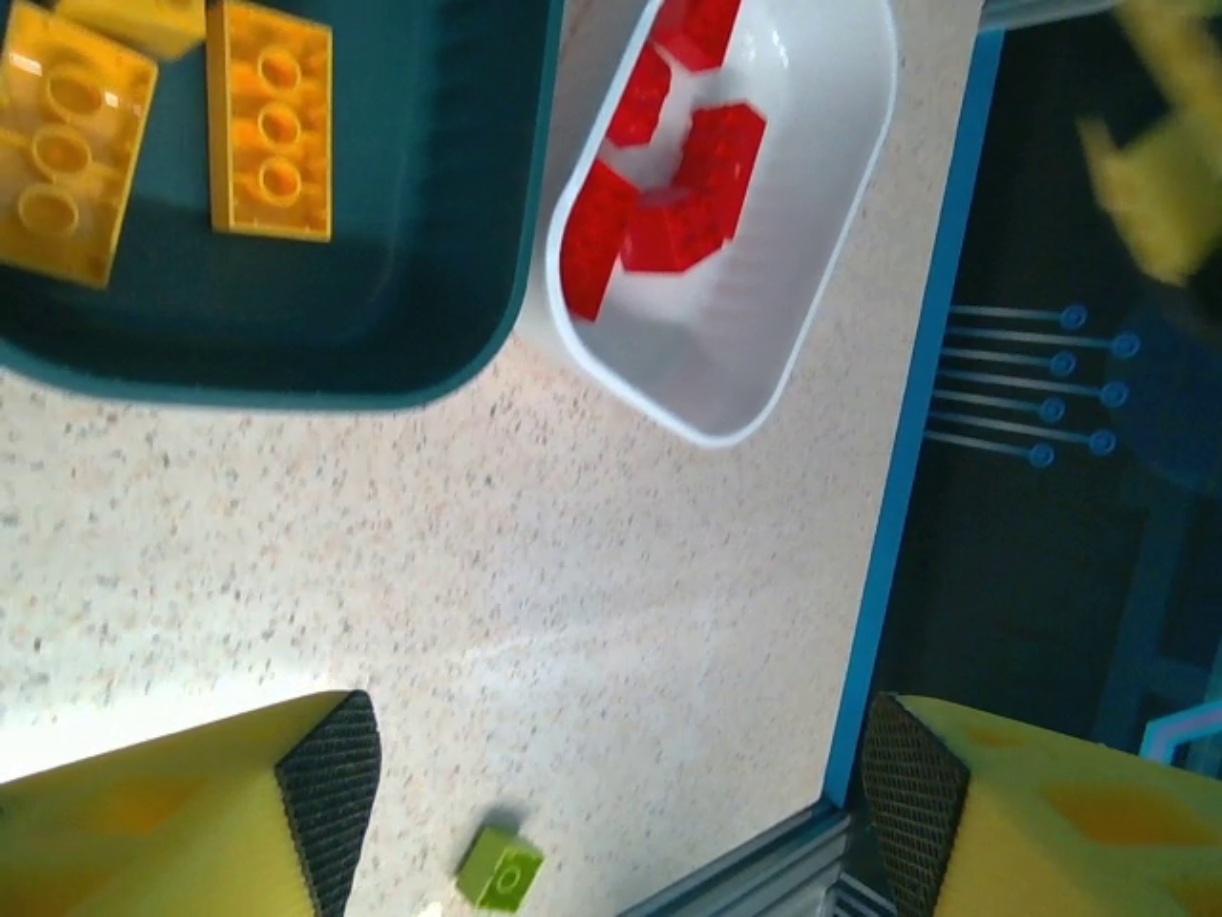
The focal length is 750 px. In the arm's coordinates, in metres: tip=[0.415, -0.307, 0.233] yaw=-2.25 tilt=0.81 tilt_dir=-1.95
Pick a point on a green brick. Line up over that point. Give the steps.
Green brick: at (499, 870)
Spot straight below the gripper: (158, 440)
Offset right in the image ≈ 0.114 m
Offset up in the image ≈ -0.238 m
Image right, in the arm's axes = (cos(yaw), sin(yaw)) = (cos(-2.25), sin(-2.25)) = (-0.628, -0.778)
Image up, in the arm's axes = (-sin(yaw), cos(yaw)) = (0.778, -0.628)
Move = offset right × image right + offset up × image up = 0.114 × (-0.628, -0.778) + (-0.238) × (0.778, -0.628) = (-0.257, 0.061) m
New position = tip + move = (0.415, -0.307) + (-0.257, 0.061) = (0.158, -0.246) m
Distance to move = √((-0.257)² + 0.061²) = 0.264 m
Lined up already (within 0.02 m)? 0.264 ≥ 0.02, so no
